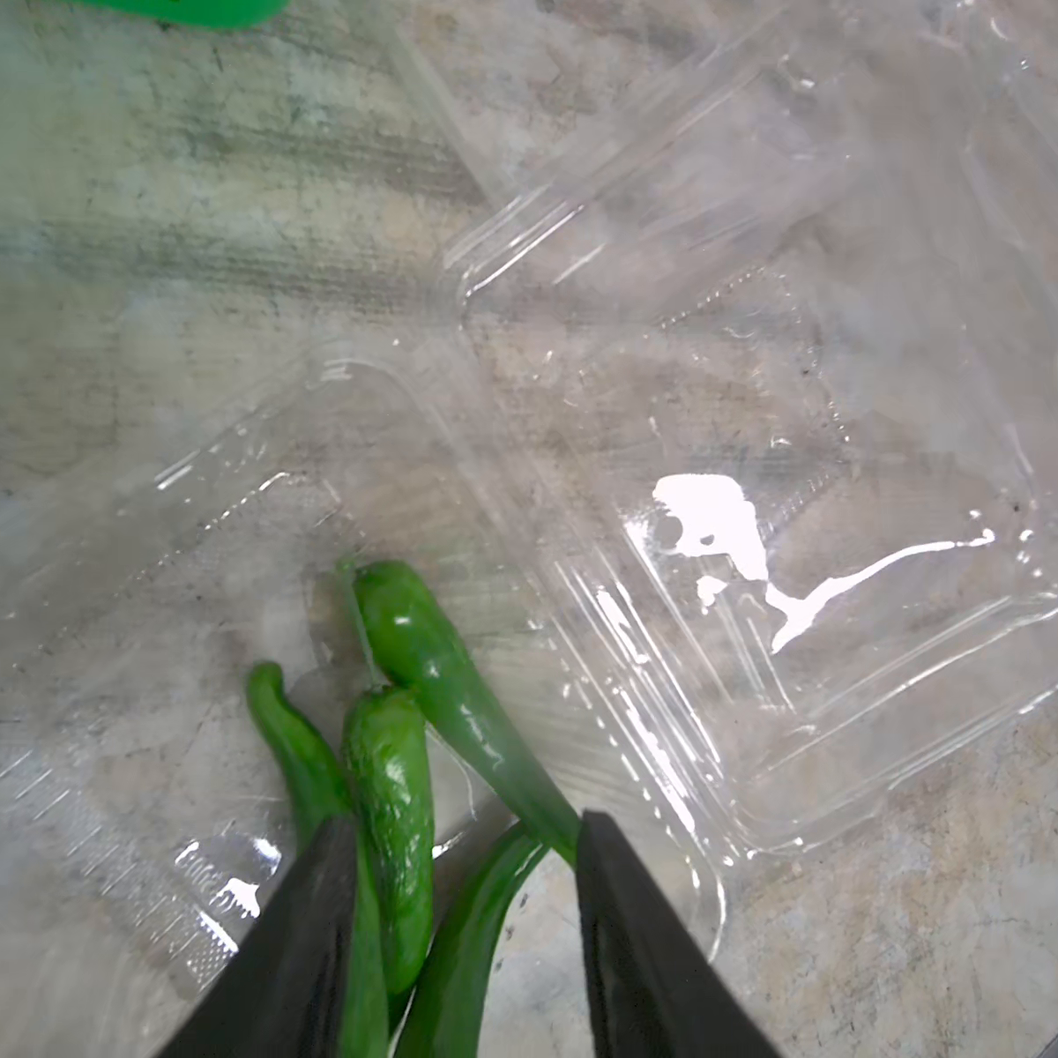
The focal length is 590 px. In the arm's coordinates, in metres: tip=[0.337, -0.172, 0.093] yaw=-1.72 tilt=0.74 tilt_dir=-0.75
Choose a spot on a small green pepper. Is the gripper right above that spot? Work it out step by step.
Small green pepper: at (305, 758)
Going straight down, the gripper lands at: (390, 783)
Gap right in the picture ≈ -0.014 m
Gap up in the picture ≈ 0.002 m
Picture right, in the arm's axes = (cos(yaw), sin(yaw)) = (cos(-1.72), sin(-1.72)) = (-0.149, -0.989)
Picture up, in the arm's axes = (-sin(yaw), cos(yaw)) = (0.989, -0.149)
Move = gap right × picture right + gap up × picture up = -0.014 × (-0.149, -0.989) + 0.002 × (0.989, -0.149) = (0.004, 0.014) m
Target = tip + move = (0.337, -0.172) + (0.004, 0.014) = (0.341, -0.158) m
Distance to move = √(0.004² + 0.014²) = 0.015 m
Lined up (within 0.02 m)? 0.015 < 0.02, so yes
